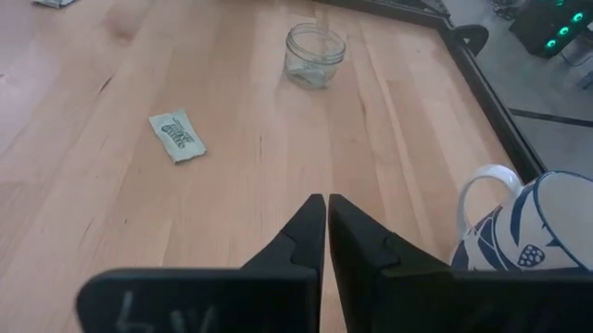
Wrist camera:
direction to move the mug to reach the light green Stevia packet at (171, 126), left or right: left
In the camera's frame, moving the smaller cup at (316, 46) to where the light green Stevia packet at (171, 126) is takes 14.6 centimeters left, 10.4 centimeters down and 6.4 centimeters back.
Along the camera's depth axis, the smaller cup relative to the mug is farther.
